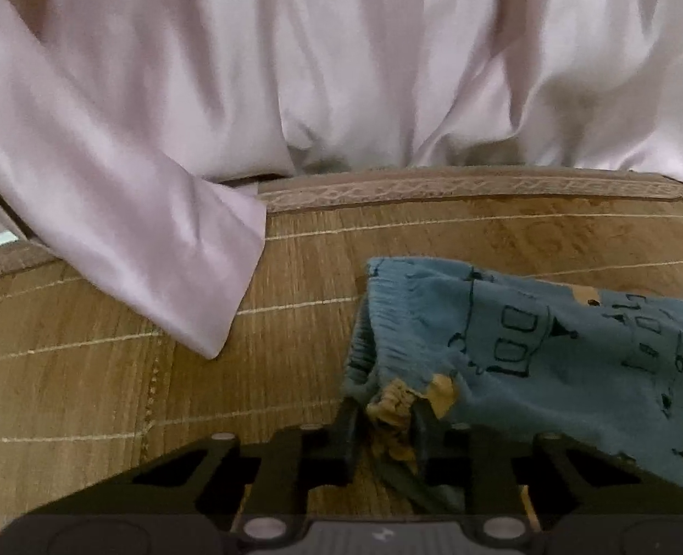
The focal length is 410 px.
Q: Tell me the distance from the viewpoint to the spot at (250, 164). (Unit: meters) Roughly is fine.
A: 0.29 m
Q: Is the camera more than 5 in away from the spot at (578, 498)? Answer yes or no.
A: no
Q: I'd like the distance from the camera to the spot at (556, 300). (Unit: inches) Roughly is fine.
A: 7 in
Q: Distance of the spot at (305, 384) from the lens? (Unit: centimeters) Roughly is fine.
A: 19 cm
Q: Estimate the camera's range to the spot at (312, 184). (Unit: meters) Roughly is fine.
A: 0.32 m
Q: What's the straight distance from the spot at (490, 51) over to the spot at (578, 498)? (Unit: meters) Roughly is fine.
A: 0.34 m
